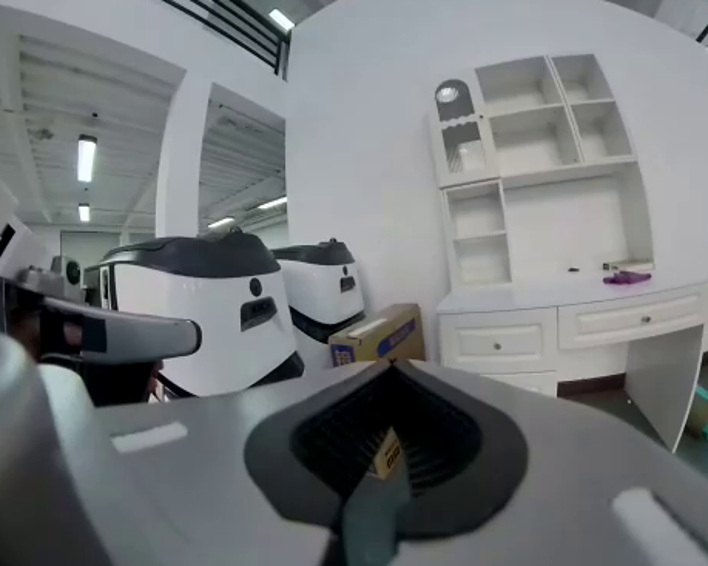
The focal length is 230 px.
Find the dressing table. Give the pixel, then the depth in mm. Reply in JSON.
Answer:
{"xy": [559, 321], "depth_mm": 538}

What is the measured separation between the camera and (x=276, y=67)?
6.099 ft

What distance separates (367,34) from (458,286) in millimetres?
2081

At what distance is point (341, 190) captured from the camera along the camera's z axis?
5.167 ft

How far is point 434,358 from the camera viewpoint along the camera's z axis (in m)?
1.355

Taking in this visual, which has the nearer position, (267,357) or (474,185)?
(267,357)

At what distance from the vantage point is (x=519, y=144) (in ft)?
3.039

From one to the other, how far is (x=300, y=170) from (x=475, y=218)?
143.1 cm

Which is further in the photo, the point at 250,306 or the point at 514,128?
the point at 514,128

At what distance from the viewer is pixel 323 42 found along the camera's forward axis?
1.532 m

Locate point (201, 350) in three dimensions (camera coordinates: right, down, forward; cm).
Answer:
(-35.6, 16.2, 51.5)

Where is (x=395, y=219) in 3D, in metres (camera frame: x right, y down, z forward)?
(0.249, -0.387, 1.373)

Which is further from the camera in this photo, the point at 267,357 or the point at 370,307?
the point at 370,307

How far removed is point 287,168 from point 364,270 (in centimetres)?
116.3

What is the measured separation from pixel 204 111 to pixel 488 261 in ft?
6.772

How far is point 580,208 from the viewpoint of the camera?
812 mm

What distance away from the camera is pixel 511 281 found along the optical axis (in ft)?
2.920

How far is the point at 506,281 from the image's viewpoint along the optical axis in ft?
3.301
